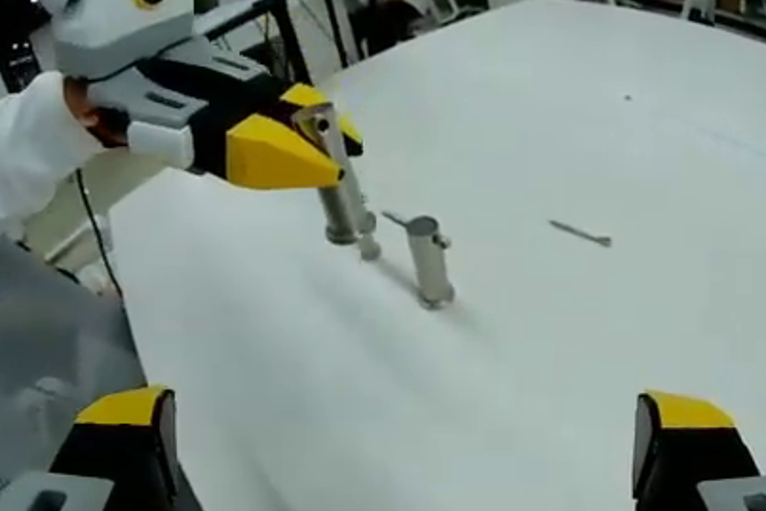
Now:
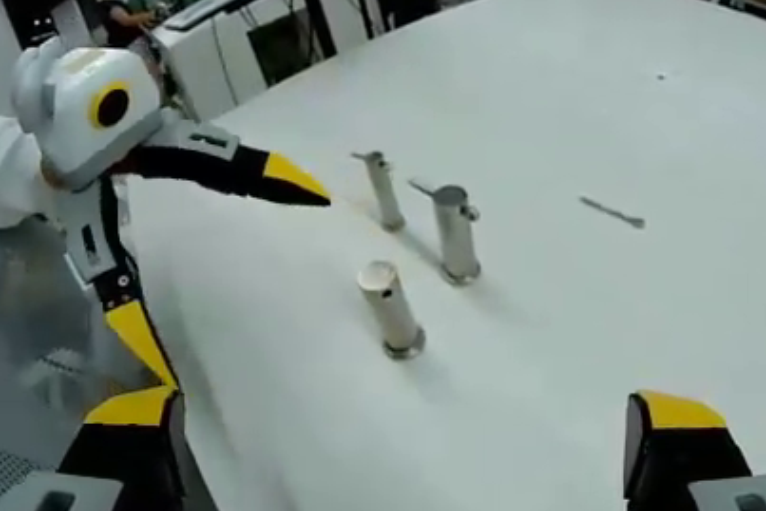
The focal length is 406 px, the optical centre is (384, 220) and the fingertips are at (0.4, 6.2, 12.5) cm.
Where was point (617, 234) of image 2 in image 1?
[588, 254]
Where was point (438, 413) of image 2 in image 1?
[421, 429]
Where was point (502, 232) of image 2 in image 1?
[475, 259]
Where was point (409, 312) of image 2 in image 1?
[389, 336]
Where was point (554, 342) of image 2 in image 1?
[528, 360]
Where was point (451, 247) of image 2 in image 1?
[426, 274]
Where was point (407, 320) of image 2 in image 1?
[388, 343]
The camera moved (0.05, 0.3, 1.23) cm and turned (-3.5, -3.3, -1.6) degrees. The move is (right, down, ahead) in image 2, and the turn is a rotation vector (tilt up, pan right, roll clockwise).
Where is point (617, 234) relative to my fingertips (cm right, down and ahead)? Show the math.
In image 1: (588, 254)
Lens distortion: too large to triangulate
Depth by eye ≈ 24.8 cm
Right of the camera ≈ 16.1 cm
Down from the camera ≈ 0.9 cm
Offset = (right, down, depth) - fingertips = (16.1, 0.9, 24.8) - (0.4, 6.2, 12.5) = (15.7, -5.3, 12.3) cm
Between the fingers? no
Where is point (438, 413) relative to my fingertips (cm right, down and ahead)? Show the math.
In image 1: (421, 429)
Lens distortion: too large to triangulate
Depth by eye ≈ 19.4 cm
Right of the camera ≈ 2.8 cm
Down from the camera ≈ 10.1 cm
Offset = (right, down, depth) - fingertips = (2.8, 10.1, 19.4) - (0.4, 6.2, 12.5) = (2.4, 3.9, 6.9) cm
Between the fingers? no
